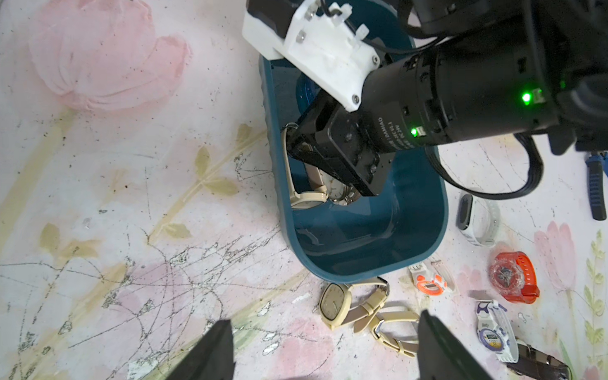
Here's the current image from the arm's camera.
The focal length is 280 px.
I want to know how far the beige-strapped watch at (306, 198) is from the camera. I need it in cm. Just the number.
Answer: 24.7
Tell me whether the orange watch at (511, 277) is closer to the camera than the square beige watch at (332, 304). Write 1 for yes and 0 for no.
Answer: 0
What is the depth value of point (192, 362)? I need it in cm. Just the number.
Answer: 7.9
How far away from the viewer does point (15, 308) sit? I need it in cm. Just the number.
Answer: 20.7
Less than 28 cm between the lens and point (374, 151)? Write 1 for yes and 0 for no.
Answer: 1
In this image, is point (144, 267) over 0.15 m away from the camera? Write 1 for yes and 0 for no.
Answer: 1
